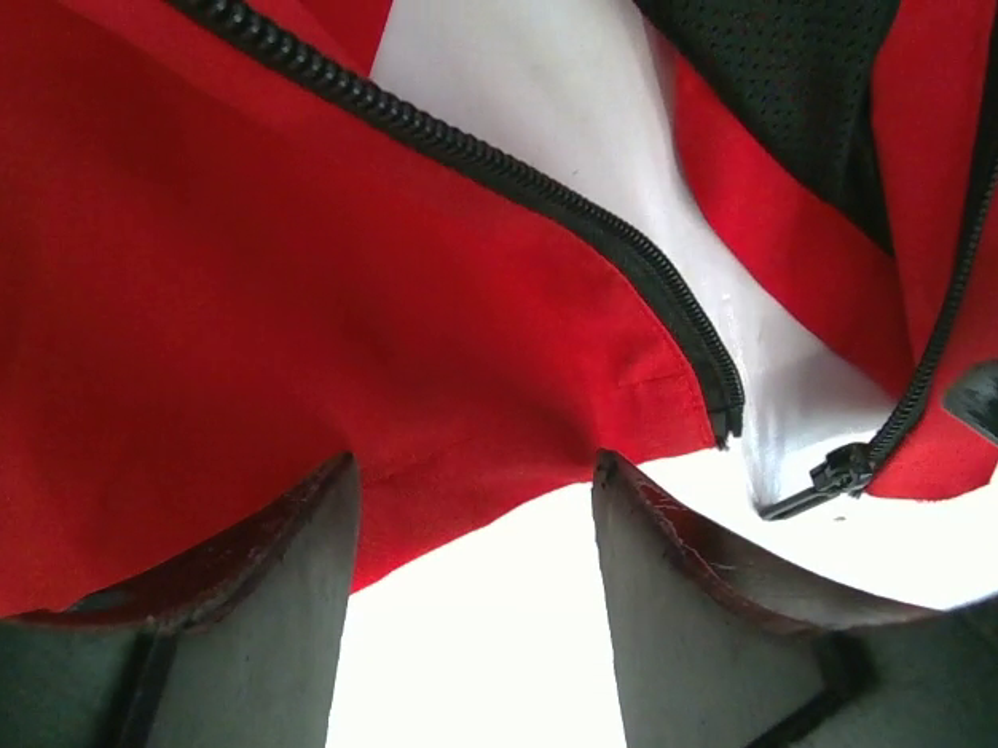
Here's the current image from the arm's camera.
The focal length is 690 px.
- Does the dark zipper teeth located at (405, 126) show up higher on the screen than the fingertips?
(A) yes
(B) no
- A
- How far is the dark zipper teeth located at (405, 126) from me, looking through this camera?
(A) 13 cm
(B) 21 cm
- A
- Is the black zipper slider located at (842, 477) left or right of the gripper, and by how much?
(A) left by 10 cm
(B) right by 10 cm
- B
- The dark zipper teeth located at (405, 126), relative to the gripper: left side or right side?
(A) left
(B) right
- A
